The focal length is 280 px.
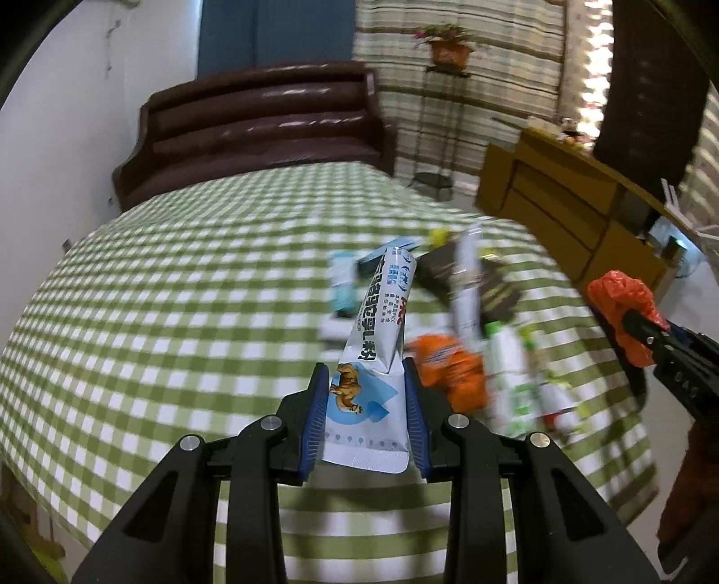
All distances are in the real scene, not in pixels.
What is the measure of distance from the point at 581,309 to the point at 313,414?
29.4 centimetres

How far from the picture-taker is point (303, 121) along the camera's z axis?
5.254ft

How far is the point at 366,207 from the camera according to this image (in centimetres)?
39.1

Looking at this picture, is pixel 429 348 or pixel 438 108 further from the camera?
pixel 438 108

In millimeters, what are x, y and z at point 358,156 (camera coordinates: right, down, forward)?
(-34, -869, 1490)

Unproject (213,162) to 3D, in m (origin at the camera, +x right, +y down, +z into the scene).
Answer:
(-0.950, -0.870, 1.378)

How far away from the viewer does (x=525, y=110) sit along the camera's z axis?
1.344 metres

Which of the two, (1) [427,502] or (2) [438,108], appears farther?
(2) [438,108]

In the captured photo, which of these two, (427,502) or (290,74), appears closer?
(427,502)

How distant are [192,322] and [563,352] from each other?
32.5 cm

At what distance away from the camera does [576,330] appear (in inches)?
8.24

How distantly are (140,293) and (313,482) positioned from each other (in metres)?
0.259

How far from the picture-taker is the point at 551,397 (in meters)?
0.139

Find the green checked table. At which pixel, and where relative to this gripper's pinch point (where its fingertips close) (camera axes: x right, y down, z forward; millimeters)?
(180, 315), offset (-167, -22, 79)

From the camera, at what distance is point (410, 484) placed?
0.129m

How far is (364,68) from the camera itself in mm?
1512

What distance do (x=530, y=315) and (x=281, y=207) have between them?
1.177 feet

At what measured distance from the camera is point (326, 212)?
14.73 inches
